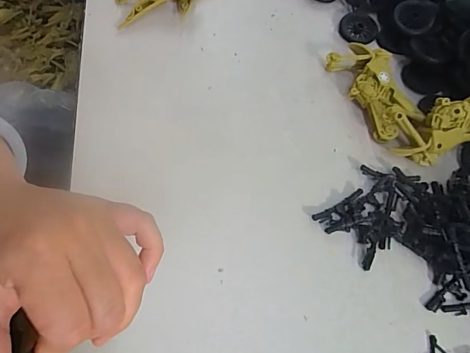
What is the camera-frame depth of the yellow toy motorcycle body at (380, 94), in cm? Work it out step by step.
Opposite edges: (349, 45), (419, 145)
Real size parallel to the image plane ~ 11.2 cm
Size in pixels = sqrt((419 - 349)**2 + (145 - 45)**2) = 122 px
Focal length ~ 390 px
Distance from the camera = focal length * real size / size in pixels = 390 * 11.2 / 122 = 35.8 cm
